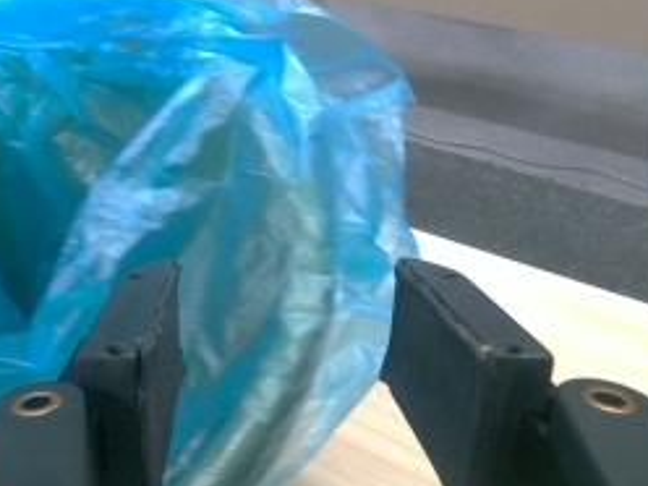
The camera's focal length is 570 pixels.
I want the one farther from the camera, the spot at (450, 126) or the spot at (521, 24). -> The spot at (450, 126).
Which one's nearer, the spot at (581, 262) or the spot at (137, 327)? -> The spot at (137, 327).
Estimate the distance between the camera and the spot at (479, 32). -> 2.15 m.
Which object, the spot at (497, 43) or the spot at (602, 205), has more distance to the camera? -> The spot at (497, 43).
